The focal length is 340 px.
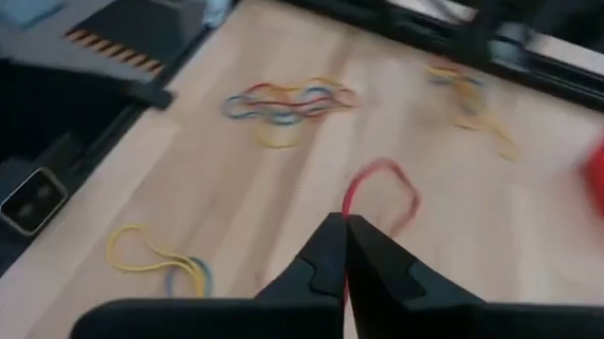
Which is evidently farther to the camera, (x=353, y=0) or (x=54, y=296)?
(x=353, y=0)

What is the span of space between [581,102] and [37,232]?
70.2 centimetres

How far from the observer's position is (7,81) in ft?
1.217

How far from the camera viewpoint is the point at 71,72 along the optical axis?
0.391 m

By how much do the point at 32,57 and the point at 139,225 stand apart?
0.855ft

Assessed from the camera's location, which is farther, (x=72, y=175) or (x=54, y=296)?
(x=72, y=175)

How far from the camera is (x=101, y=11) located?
1.518ft

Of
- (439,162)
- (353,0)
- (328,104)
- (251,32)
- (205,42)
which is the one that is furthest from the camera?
(353,0)

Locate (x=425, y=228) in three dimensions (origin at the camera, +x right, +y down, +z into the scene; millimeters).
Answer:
(126, 60, 343)

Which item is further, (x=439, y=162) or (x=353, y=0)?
(x=353, y=0)

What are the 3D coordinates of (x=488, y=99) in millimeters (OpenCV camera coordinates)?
(267, -100, 478)

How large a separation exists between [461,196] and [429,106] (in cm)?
14.0

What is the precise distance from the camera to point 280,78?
43.6 cm

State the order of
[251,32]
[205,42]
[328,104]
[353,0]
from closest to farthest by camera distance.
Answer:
[328,104], [205,42], [251,32], [353,0]

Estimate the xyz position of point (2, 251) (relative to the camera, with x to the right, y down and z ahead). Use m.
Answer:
(-0.231, 0.064, 0.273)

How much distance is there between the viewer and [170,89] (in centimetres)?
39.8

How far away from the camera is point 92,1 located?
47.4 cm

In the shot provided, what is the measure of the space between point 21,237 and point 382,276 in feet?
1.024

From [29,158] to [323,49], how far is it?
0.363 meters

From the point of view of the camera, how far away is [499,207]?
0.372 metres

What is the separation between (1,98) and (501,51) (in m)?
0.620

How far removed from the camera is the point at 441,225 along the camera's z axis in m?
0.348

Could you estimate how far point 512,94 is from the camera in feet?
1.625
